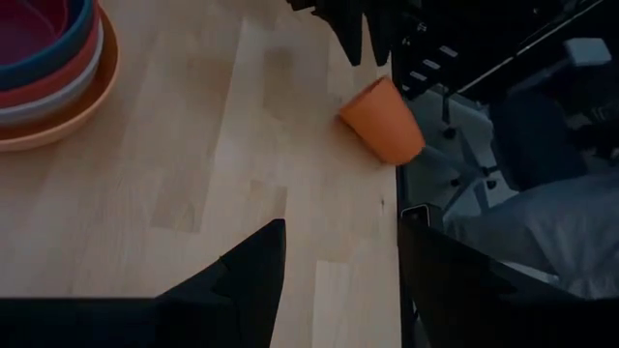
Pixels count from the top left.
Q1. I'd like to know the width of the orange cup @ 377,114.
1) 3.7 cm
2) 6.6 cm
A1. 2) 6.6 cm

Q2. Is the orange cup @ 377,114 or is the orange bowl @ 24,136 the farther one from the camera?
1) the orange cup
2) the orange bowl
A2. 1) the orange cup

